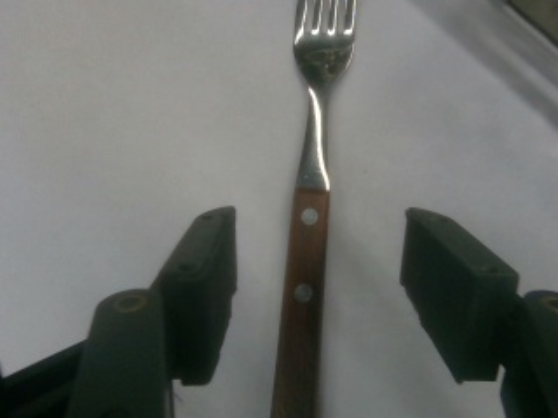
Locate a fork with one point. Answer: (313, 183)
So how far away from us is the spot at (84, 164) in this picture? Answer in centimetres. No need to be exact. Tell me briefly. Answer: Looks like 16 cm.
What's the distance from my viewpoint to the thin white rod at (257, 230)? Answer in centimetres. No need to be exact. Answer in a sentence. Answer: I can't tell, because I don't see any thin white rod.
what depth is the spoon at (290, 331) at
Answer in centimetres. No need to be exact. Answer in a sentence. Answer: This image doesn't seem to have a spoon in it.
